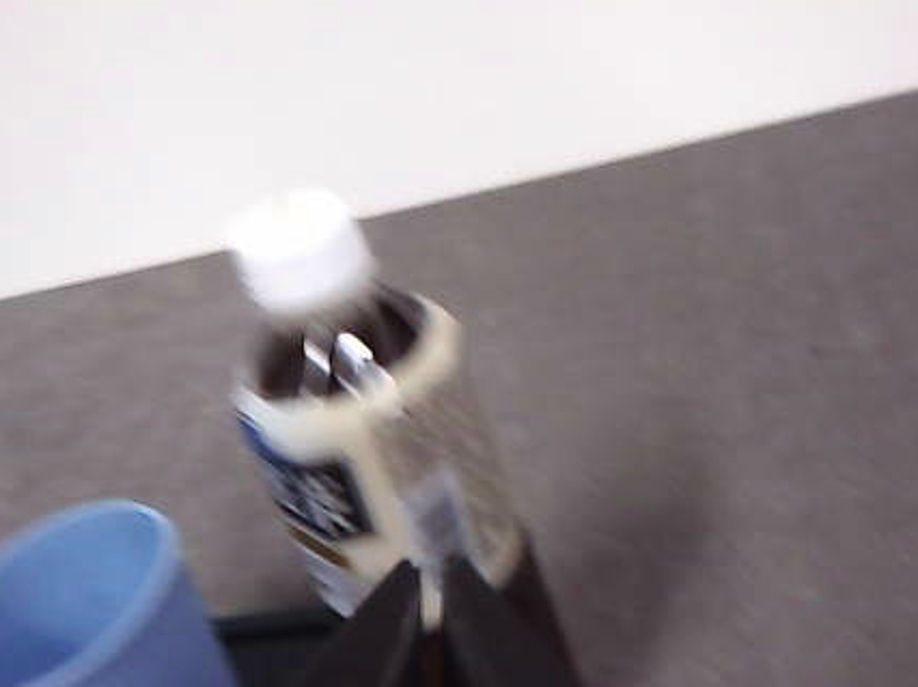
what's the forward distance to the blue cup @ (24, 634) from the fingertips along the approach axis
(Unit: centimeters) 17.5 centimeters
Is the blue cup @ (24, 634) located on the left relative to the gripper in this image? yes
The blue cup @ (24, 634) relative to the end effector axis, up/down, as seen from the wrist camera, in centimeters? 13.9 centimeters down
